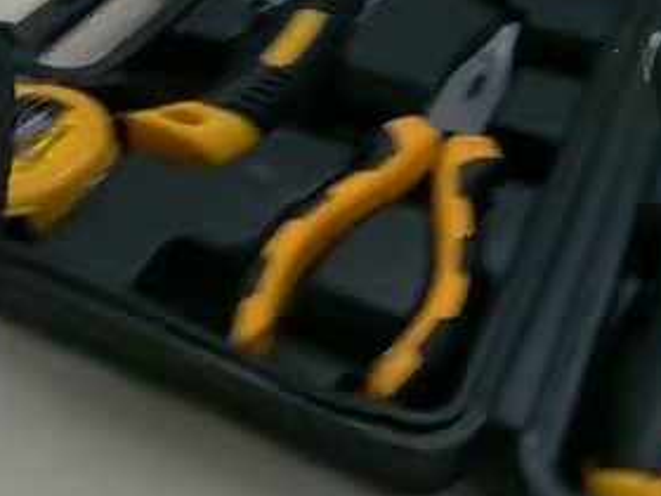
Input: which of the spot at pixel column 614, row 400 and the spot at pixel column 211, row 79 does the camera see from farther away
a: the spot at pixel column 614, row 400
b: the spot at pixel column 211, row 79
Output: b
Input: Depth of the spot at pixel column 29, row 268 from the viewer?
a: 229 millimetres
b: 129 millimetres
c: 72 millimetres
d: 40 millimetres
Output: a
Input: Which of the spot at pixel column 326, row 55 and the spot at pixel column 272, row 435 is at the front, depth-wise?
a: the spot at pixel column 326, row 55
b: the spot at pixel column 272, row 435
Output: b
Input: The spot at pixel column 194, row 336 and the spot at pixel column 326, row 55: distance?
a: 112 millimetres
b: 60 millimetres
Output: a
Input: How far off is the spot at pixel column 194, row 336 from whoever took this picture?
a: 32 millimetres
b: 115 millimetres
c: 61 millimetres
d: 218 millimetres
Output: d
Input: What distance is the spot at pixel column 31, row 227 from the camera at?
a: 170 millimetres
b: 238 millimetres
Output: b
